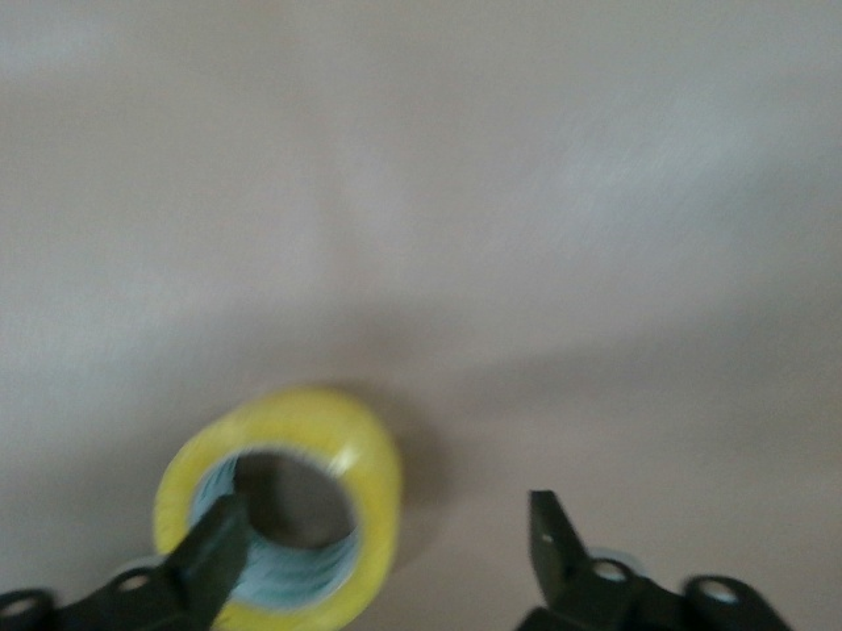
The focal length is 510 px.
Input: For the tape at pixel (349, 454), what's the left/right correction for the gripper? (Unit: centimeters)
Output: left 2.1 cm
